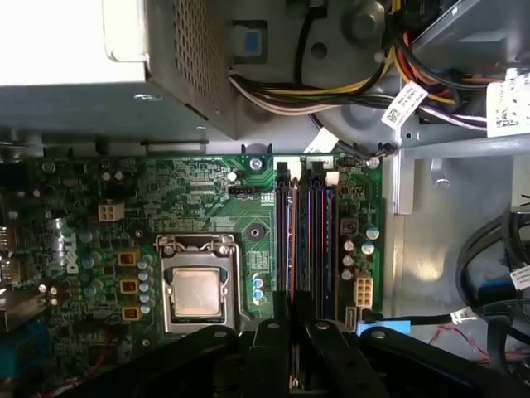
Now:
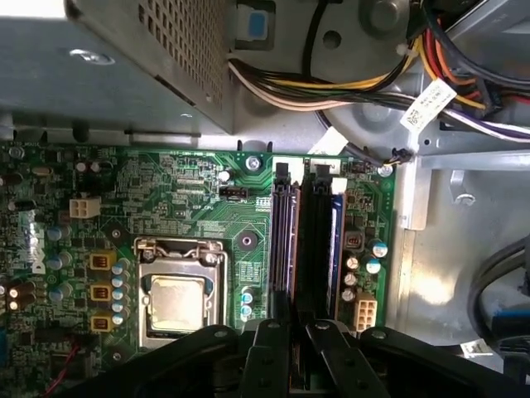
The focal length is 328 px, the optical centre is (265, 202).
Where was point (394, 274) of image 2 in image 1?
[388, 255]
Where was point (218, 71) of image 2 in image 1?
[222, 87]
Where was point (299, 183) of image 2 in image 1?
[298, 179]
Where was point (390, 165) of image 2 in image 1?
[377, 158]
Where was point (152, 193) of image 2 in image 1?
[169, 196]
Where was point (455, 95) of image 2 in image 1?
[426, 94]
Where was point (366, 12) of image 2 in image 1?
[347, 25]
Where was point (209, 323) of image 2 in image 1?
[225, 309]
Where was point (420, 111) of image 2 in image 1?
[398, 110]
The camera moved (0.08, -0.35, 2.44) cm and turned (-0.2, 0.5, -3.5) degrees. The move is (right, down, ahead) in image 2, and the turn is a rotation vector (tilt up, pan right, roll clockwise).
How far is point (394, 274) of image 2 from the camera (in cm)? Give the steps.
In image 1: (388, 255)
Lens distortion: small
With the camera's turn undone = (388, 255) rotated by (0.2, -0.5, 3.5) degrees = (381, 261)
Disparity in x = 381 - 394 = -13 px
Pixels from centre = 381 - 265 = 116 px
Depth = (focal length * move right - pixels from centre * move ahead) / disparity = (328 * 0.08 - 116 * 2.44) / (-13) = (26.24 - 283.04) / (-13) = -256.8 / (-13) = 19.8 cm
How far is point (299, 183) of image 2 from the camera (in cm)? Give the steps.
In image 1: (298, 179)
Lens distortion: small
With the camera's turn undone = (298, 179) rotated by (0.2, -0.5, 3.5) degrees = (296, 180)
Disparity in x = 296 - 299 = -3 px, too small to triangulate
Depth by eye ≈ 16.7 cm
